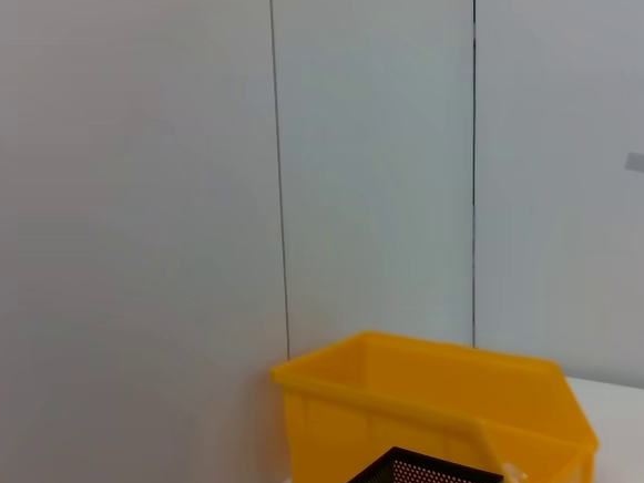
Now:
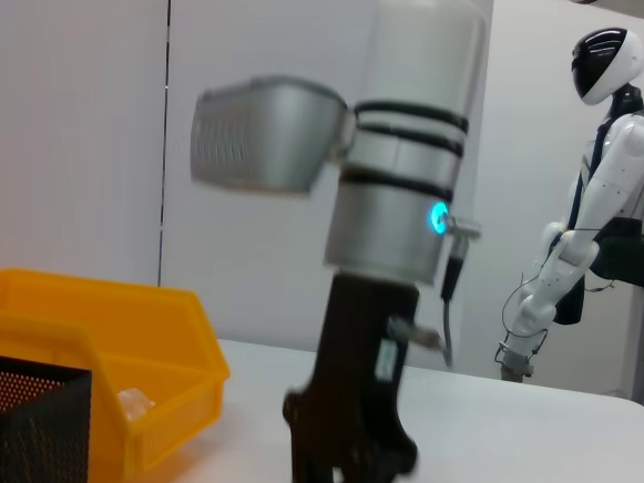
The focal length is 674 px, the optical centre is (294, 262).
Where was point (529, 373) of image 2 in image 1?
out of view
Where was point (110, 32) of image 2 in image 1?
[423, 88]
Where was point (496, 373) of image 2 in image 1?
out of view
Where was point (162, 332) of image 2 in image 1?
[522, 400]
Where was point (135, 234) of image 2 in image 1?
[450, 272]
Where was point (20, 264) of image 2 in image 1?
[365, 320]
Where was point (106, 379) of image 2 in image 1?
[504, 471]
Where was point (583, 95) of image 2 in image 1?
out of view
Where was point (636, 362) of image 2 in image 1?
out of view
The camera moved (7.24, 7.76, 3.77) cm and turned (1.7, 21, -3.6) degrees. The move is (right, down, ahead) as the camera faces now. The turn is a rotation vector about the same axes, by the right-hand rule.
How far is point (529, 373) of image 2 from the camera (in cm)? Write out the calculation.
Match in image 1: out of view, so can't triangulate
Depth ≈ 198.5 cm
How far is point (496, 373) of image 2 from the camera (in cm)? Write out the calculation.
Match in image 1: out of view, so can't triangulate
Depth ≈ 249.1 cm
